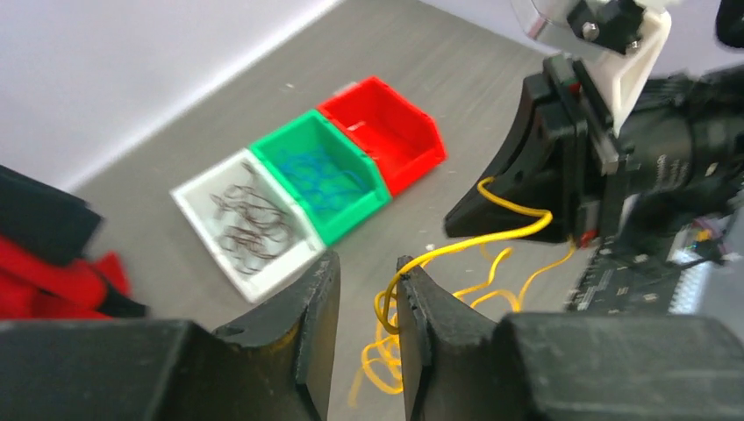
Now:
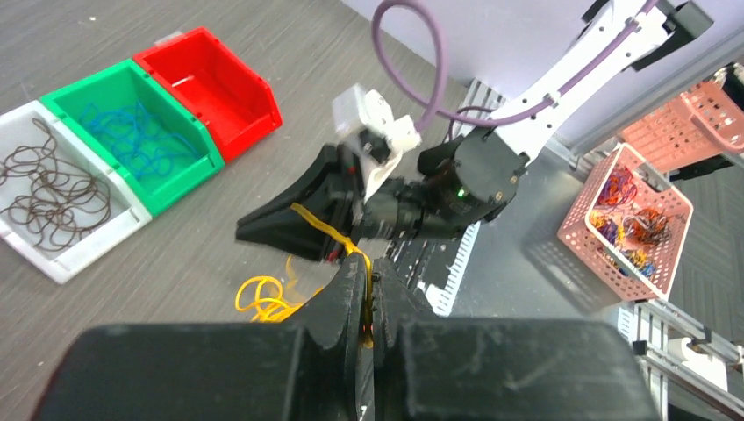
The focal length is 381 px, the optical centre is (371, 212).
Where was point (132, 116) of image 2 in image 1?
[313, 159]
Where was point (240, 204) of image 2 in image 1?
[405, 238]
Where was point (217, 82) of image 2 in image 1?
[385, 124]
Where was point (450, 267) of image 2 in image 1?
hidden
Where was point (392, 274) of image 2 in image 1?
moved
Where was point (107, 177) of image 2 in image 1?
[291, 209]
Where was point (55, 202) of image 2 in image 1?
[252, 232]
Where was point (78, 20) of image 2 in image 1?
[279, 88]
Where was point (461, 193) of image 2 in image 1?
moved
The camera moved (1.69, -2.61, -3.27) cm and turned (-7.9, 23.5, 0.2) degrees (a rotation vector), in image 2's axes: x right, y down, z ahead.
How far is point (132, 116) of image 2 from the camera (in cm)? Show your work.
Same point in image 1: (313, 159)
Lens distortion: small
Without the rotation = (313, 159) rotated by (7.9, -23.5, -0.2) degrees = (126, 90)
Disparity in y = 90 − 116 = -26 px
Pixels from centre = 90 − 212 = -122 px
Depth = (focal length × move down − pixels from centre × move ahead) / disparity = (381 × (-2.61) − (-122) × (-3.27)) / (-26) = (-994.41 − 398.94) / (-26) = -1393.35 / (-26) = 53.6 cm
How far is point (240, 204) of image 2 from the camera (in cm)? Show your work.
Same point in image 1: (405, 238)
Lens distortion: small
Without the rotation = (405, 238) rotated by (7.9, -23.5, -0.2) degrees = (244, 185)
Disparity in y = 185 − 204 = -19 px
Pixels from centre = 185 − 212 = -27 px
Depth = (focal length × move down − pixels from centre × move ahead) / disparity = (381 × (-2.61) − (-27) × (-3.27)) / (-19) = (-994.41 − 88.29) / (-19) = -1082.7 / (-19) = 57.0 cm
